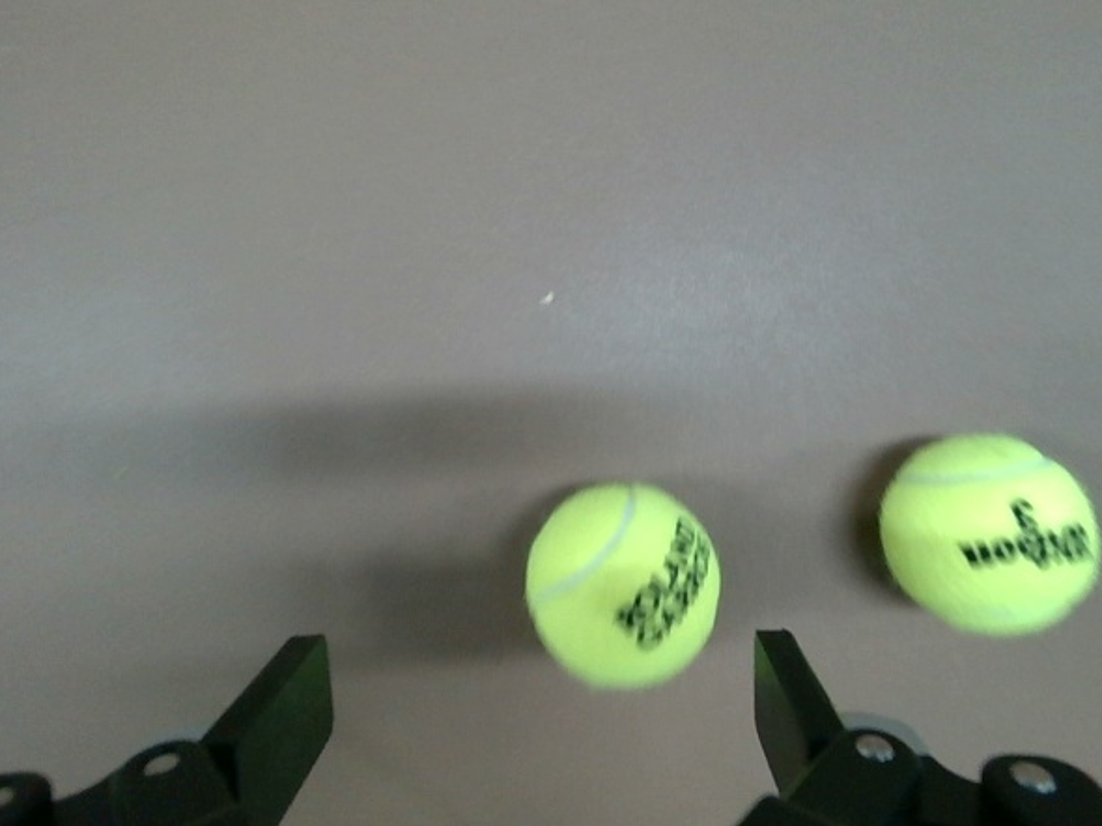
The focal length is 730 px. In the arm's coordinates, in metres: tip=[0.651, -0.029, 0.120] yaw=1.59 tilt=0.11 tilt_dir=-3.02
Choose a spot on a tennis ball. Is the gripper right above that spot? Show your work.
Tennis ball: pixel (621, 587)
Where the gripper would land: (558, 568)
Gap right in the image ≈ 0.020 m
Gap up in the image ≈ -0.004 m
Image right, in the arm's axes = (cos(yaw), sin(yaw)) = (cos(1.59), sin(1.59)) = (-0.019, 1.000)
Image up, in the arm's axes = (-sin(yaw), cos(yaw)) = (-1.000, -0.019)
Move = gap right × image right + gap up × image up = 0.020 × (-0.019, 1.000) + (-0.004) × (-1.000, -0.019) = (0.004, 0.020) m
New position = tip + move = (0.651, -0.029) + (0.004, 0.020) = (0.655, -0.009) m
Distance to move = √(0.004² + 0.020²) = 0.02040 m
Lined up (within 0.02 m)? 0.02040 ≥ 0.02, so no
